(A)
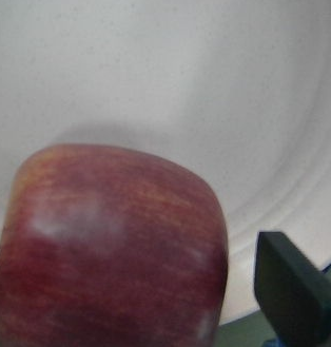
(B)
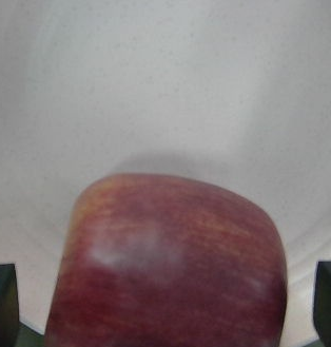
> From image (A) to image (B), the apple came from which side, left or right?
left
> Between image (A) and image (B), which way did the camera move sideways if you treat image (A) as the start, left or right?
left
